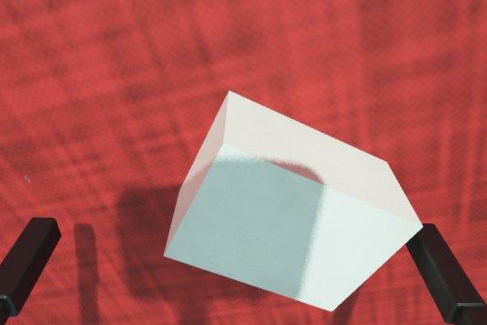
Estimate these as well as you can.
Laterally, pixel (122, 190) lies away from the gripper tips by 4 centimeters left.
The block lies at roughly 10 centimeters from the camera.
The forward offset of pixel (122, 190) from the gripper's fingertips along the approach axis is 3 centimeters.
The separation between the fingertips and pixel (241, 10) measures 6 centimeters.
